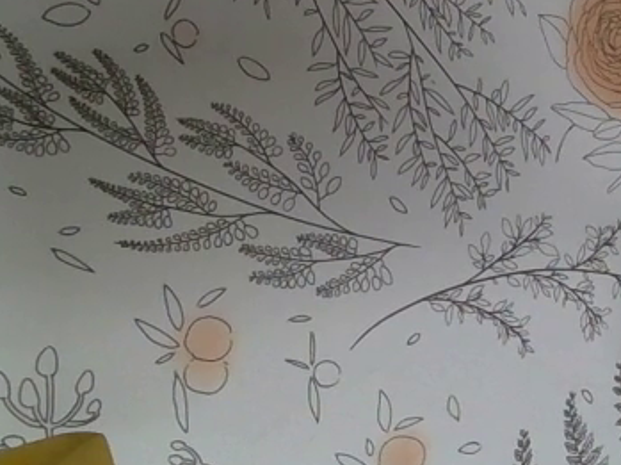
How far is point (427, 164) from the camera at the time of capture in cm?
17.3

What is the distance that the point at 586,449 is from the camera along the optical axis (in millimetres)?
192

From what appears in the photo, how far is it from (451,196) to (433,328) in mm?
34

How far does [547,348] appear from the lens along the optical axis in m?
0.186

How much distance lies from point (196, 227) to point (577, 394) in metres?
0.115

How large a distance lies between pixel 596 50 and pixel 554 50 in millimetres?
15

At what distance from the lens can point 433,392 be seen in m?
0.177

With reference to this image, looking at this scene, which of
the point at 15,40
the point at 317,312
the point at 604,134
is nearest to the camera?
the point at 15,40

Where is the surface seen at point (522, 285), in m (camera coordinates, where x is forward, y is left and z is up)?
(0.183, -0.057, -0.014)

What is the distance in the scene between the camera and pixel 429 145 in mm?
173

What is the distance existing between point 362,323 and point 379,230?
0.075ft

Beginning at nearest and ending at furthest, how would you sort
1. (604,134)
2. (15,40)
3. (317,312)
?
1. (15,40)
2. (317,312)
3. (604,134)

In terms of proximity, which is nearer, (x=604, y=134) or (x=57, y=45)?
(x=57, y=45)

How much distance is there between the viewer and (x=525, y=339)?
0.604ft

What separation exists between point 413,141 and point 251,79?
4.3 centimetres

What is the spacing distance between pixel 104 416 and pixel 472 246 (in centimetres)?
9.5

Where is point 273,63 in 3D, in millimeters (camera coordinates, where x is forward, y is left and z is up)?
(161, 8, 39)

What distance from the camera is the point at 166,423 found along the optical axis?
15.8cm

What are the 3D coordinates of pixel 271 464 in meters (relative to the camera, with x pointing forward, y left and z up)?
(0.166, 0.009, -0.054)

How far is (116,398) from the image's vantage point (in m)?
0.155

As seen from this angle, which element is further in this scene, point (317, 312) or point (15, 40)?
point (317, 312)

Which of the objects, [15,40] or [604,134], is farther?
[604,134]

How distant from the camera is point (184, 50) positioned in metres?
0.155
